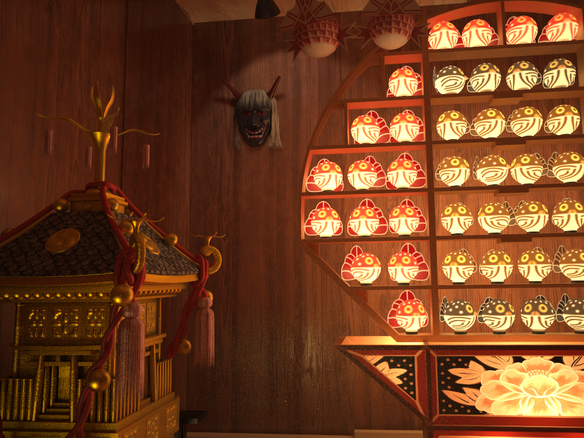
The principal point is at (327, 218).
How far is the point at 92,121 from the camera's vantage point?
2.06m

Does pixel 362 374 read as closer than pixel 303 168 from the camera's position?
No

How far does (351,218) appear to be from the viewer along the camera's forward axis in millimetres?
2347

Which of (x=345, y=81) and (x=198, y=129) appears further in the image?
(x=198, y=129)

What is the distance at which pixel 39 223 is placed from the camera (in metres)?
1.42

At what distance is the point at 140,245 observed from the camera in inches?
47.1

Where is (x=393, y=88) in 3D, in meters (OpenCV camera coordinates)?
(0.32, -0.62, 2.40)

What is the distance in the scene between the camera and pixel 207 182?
3.08 meters

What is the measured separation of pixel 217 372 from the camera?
2.94 metres

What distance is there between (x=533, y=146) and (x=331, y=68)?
1.27 m

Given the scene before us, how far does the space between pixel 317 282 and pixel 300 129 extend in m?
0.92

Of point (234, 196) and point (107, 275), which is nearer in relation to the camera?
point (107, 275)

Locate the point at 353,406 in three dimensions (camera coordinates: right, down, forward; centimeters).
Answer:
(15, 106, 283)

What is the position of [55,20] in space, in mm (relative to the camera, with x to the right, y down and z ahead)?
(-994, -725, 1840)

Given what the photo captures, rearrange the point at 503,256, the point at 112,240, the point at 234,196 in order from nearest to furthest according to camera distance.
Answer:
the point at 112,240, the point at 503,256, the point at 234,196

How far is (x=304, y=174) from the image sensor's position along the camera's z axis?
239 cm

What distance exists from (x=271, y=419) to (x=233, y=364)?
0.38m

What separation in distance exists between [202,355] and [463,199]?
1809mm

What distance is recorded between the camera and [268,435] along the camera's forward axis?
9.20 ft

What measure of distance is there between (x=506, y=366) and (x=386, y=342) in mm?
589

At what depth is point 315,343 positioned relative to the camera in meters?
2.90

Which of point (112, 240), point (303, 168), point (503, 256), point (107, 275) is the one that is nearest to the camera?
point (107, 275)

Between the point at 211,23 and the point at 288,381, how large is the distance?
225 cm
